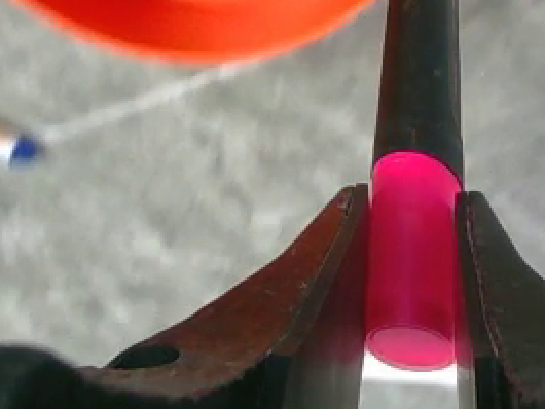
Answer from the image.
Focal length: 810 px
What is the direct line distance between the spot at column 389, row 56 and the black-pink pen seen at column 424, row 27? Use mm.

9 mm

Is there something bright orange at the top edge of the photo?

Yes, part of a bright orange rounded object shows at the top edge.

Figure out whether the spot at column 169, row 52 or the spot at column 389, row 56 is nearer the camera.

the spot at column 389, row 56

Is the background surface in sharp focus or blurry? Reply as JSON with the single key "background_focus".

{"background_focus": "blurry"}

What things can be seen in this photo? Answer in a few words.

Gripper jaws, pink-and-black stick-like object, orange rounded object, blue-tipped object, grey surface

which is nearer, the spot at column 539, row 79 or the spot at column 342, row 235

the spot at column 342, row 235

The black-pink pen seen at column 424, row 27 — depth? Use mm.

160 mm

